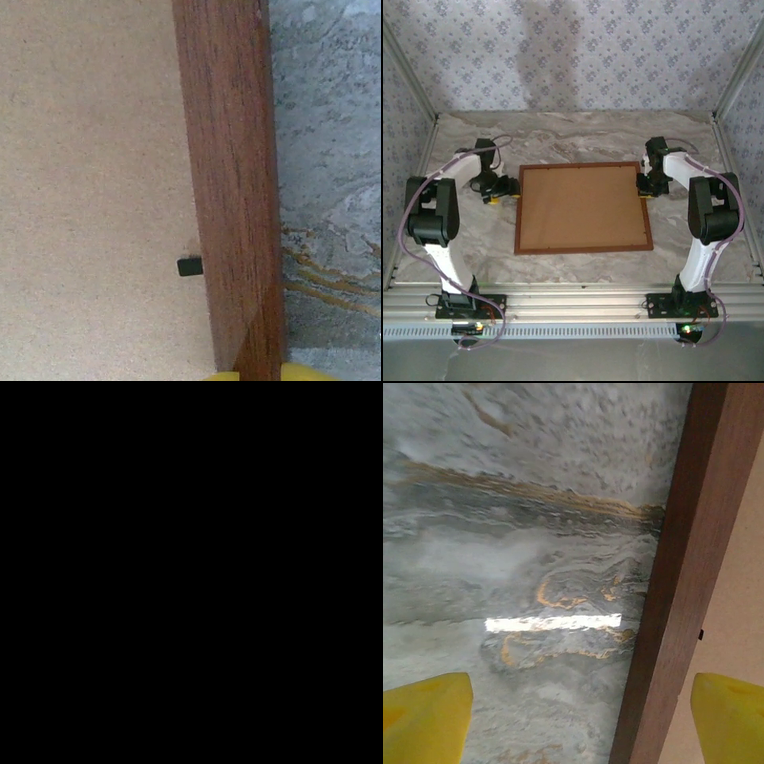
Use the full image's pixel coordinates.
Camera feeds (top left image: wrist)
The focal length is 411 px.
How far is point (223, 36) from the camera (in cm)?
7.4
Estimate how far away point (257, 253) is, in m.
0.084
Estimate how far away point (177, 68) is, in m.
0.085
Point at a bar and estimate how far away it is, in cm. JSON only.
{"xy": [226, 138], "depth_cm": 7.8}
